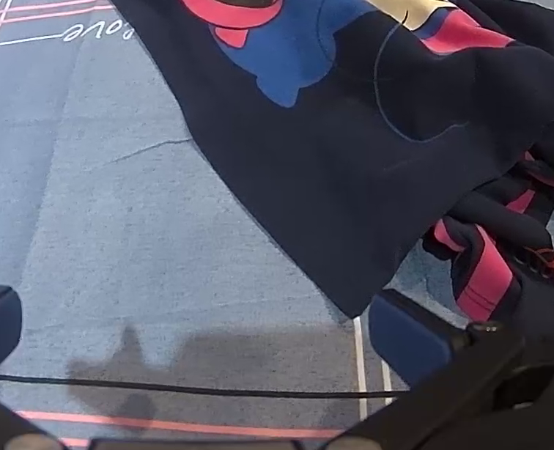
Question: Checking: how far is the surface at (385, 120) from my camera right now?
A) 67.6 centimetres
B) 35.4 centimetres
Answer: B

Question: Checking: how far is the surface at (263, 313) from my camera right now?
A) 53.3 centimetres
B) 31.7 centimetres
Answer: B

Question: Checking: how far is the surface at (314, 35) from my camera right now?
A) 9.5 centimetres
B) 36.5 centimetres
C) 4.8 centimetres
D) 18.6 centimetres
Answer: B

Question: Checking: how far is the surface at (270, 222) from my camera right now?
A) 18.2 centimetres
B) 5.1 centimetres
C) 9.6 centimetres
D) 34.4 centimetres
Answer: D

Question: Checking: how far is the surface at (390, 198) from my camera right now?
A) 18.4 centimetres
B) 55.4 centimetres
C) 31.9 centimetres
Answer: C

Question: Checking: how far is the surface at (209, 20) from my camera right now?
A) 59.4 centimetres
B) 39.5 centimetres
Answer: B

